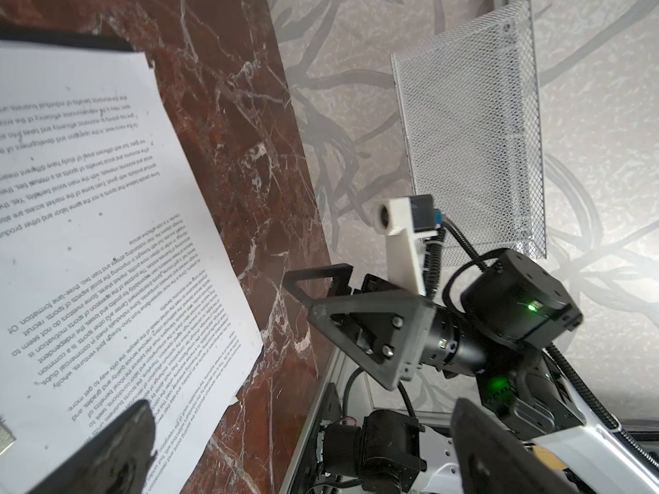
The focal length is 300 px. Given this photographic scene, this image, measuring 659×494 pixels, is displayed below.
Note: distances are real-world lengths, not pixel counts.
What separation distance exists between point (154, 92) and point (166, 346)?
0.675ft

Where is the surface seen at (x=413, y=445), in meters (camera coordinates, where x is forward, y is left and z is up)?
(0.423, -0.111, -0.252)

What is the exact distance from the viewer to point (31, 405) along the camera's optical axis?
0.486ft

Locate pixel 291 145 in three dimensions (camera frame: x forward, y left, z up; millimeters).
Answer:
(544, 72, 175)

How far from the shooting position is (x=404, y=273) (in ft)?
0.910

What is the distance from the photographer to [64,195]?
178 mm

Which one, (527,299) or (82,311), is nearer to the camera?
(82,311)

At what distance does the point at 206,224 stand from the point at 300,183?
293 millimetres

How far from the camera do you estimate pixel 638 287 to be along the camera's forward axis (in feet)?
1.966

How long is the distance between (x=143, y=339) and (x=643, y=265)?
787mm

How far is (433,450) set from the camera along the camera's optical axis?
16.41 inches

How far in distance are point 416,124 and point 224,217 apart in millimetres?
405

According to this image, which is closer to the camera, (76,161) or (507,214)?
(76,161)

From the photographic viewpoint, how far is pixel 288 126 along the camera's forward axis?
0.539m

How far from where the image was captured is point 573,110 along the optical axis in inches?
21.06

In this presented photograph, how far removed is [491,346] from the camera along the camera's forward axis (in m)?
0.297

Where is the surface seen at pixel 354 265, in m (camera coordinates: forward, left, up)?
(0.711, -0.055, -0.039)

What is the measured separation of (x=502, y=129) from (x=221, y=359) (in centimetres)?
55.0

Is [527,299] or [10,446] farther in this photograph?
[527,299]

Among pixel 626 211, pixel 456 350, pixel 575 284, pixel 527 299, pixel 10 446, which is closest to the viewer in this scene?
pixel 10 446

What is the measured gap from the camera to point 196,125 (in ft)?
1.020

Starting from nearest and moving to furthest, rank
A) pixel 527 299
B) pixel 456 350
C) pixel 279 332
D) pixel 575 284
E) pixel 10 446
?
pixel 10 446
pixel 527 299
pixel 456 350
pixel 279 332
pixel 575 284

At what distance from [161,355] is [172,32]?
0.296 metres
